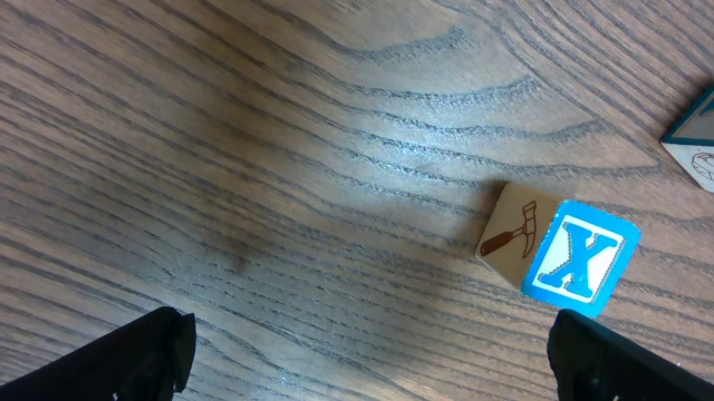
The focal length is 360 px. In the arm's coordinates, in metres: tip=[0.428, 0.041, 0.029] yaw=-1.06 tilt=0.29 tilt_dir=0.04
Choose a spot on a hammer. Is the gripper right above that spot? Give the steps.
Hammer: pixel (527, 230)
Where the gripper would land: (341, 276)
Offset right in the picture ≈ 0.055 m
Offset up in the picture ≈ 0.022 m
Picture right, in the arm's axes = (cos(yaw), sin(yaw)) = (cos(-1.06), sin(-1.06)) = (0.489, -0.872)
Picture up, in the arm's axes = (-sin(yaw), cos(yaw)) = (0.872, 0.489)
Move = offset right · picture right + offset up · picture up = 0.055 · (0.489, -0.872) + 0.022 · (0.872, 0.489) = (0.046, -0.037) m
Target = tip + move = (0.428, 0.041) + (0.046, -0.037) = (0.474, 0.004) m
Distance to move = √(0.046² + (-0.037)²) = 0.059 m
Lined up (within 0.02 m)? 0.059 ≥ 0.02, so no
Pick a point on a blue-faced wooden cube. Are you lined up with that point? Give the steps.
Blue-faced wooden cube: pixel (559, 245)
Where the gripper would land: (341, 276)
Offset right in the picture ≈ 0.060 m
Offset up in the picture ≈ 0.019 m
Picture right, in the arm's axes = (cos(yaw), sin(yaw)) = (cos(-1.06), sin(-1.06)) = (0.489, -0.872)
Picture up, in the arm's axes = (-sin(yaw), cos(yaw)) = (0.872, 0.489)
Move = offset right · picture right + offset up · picture up = 0.060 · (0.489, -0.872) + 0.019 · (0.872, 0.489) = (0.046, -0.043) m
Target = tip + move = (0.428, 0.041) + (0.046, -0.043) = (0.474, -0.002) m
Distance to move = √(0.046² + (-0.043)²) = 0.063 m
Lined up (within 0.02 m)? 0.063 ≥ 0.02, so no
